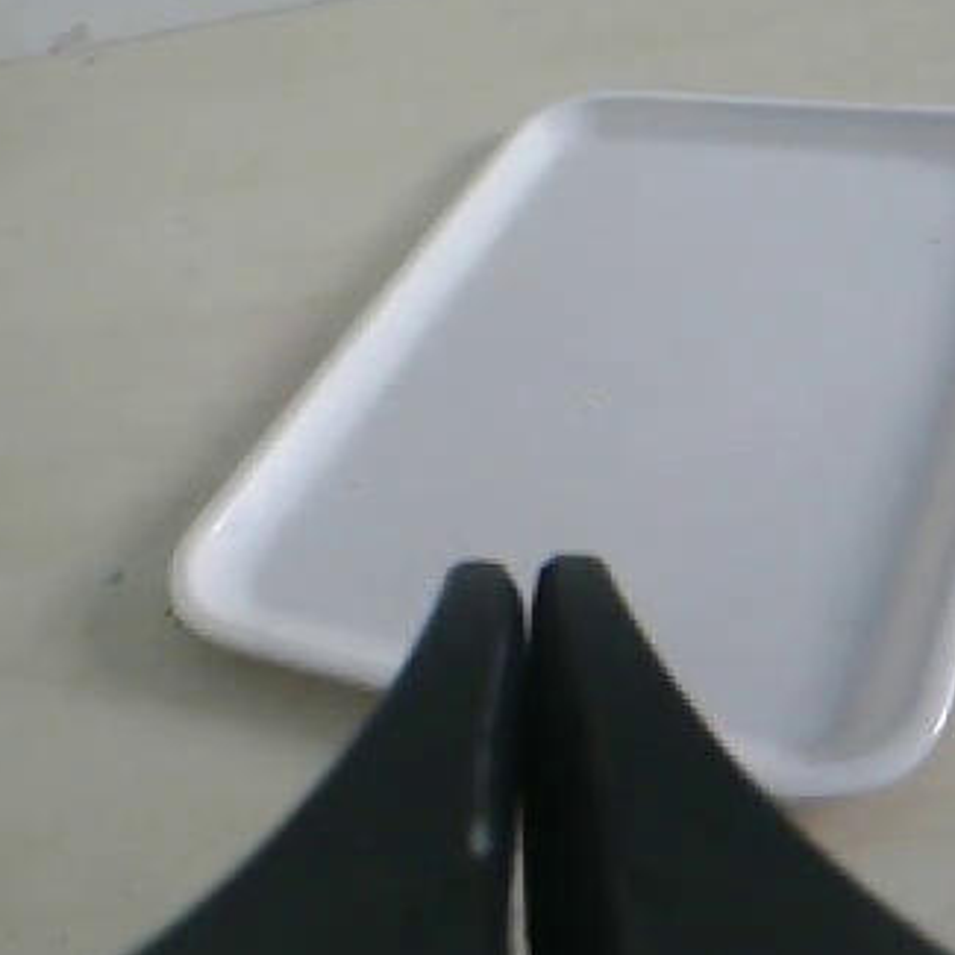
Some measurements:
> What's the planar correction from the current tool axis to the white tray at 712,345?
right: 56 millimeters, then down: 94 millimeters
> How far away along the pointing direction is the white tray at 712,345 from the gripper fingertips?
approx. 286 millimeters
